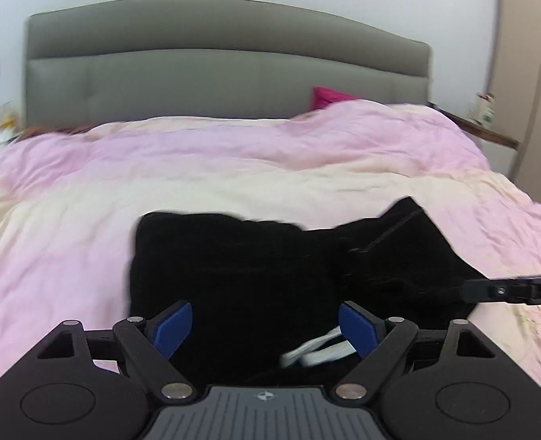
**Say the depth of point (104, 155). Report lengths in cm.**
about 59.3 cm

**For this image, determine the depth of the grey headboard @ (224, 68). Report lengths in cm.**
about 98.3 cm

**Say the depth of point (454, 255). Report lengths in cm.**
about 41.0 cm

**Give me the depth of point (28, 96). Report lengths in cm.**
about 78.1 cm

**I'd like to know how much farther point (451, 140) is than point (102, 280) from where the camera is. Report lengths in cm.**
about 66.6 cm

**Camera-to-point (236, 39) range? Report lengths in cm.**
about 98.3 cm

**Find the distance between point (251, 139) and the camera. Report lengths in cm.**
about 70.0 cm

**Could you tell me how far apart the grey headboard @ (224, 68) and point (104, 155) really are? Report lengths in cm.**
about 60.4 cm

